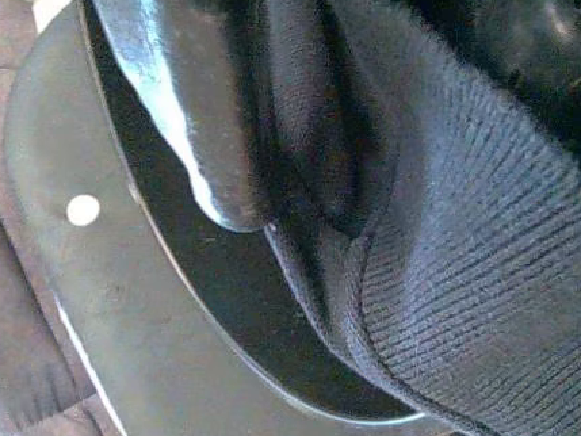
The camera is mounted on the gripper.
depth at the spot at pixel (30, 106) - 41 cm
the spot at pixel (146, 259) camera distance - 36 cm
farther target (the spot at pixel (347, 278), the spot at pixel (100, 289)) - The spot at pixel (100, 289)
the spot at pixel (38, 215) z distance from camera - 39 cm
